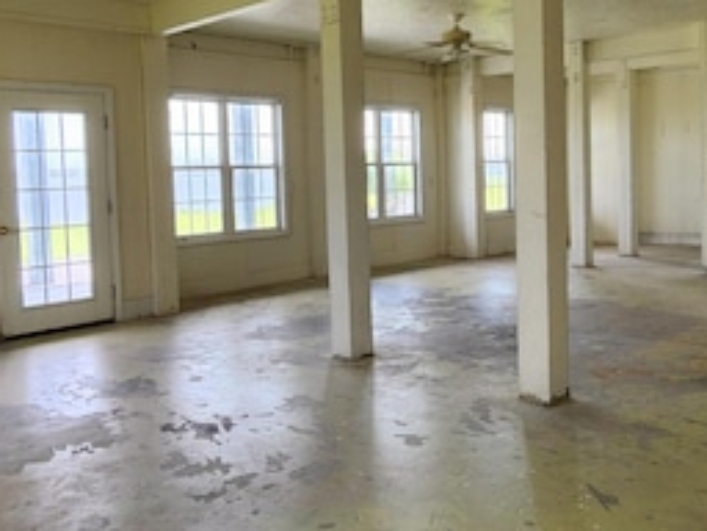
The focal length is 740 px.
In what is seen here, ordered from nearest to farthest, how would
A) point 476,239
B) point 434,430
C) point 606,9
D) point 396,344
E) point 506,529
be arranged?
point 506,529
point 434,430
point 396,344
point 606,9
point 476,239

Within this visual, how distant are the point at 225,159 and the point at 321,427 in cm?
487

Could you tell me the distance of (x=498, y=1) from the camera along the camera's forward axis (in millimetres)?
6089

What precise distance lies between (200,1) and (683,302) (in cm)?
486

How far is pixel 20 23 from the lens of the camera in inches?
245

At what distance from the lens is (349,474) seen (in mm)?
3224

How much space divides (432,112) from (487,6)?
3.58 m

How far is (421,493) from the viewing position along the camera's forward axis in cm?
298

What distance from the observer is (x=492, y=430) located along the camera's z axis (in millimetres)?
3567

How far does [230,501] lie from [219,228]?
210 inches

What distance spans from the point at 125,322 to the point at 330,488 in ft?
13.9

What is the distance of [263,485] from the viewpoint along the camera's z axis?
319 cm

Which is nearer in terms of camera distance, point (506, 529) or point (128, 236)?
point (506, 529)

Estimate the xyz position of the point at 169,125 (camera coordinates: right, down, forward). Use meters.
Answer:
(-1.66, -1.33, 7.19)

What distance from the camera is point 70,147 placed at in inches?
261

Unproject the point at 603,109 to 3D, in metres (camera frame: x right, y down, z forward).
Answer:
(4.13, -2.56, 11.41)

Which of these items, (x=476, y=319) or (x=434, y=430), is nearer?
(x=434, y=430)

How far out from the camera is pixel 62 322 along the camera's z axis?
6.67m

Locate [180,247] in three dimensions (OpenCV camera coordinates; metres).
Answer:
(-1.67, -0.21, 7.82)

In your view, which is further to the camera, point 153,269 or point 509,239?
point 509,239

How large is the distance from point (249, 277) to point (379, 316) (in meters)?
2.37

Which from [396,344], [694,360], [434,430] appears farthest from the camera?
[396,344]

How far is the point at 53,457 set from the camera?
12.2 ft
